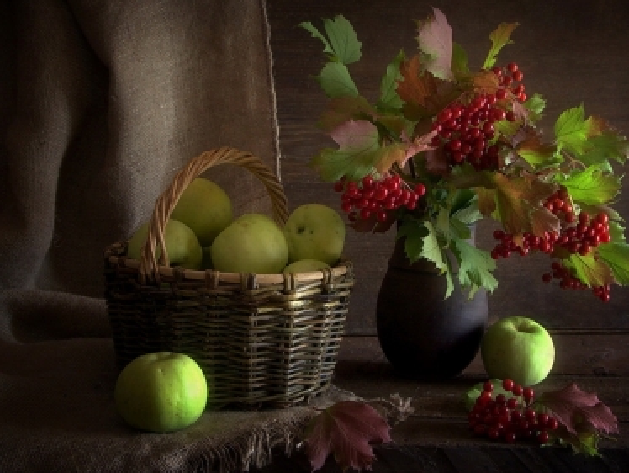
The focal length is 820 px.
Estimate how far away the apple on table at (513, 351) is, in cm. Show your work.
Edge pixels: (480, 351), (555, 351)
Real size ~ 9.9 cm
Apparent size = 555 - 480 = 75 px
Depth = focal length * real size / apparent size = 820 * 9.9 / 75 = 108.2 cm
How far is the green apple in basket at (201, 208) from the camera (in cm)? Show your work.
Edge pixels: (184, 189), (226, 226)
Real size ~ 7.4 cm
Apparent size = sqrt((226 - 184)**2 + (226 - 189)**2) = 56 px
Depth = focal length * real size / apparent size = 820 * 7.4 / 56 = 108.4 cm
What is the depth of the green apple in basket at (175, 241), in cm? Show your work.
Edge pixels: (128, 240), (203, 254)
Real size ~ 9.4 cm
Apparent size = sqrt((203 - 128)**2 + (254 - 240)**2) = 76 px
Depth = focal length * real size / apparent size = 820 * 9.4 / 76 = 101.4 cm
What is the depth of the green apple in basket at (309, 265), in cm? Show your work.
Edge pixels: (282, 271), (330, 267)
Real size ~ 5.8 cm
Apparent size = sqrt((330 - 282)**2 + (271 - 267)**2) = 48 px
Depth = focal length * real size / apparent size = 820 * 5.8 / 48 = 99.1 cm
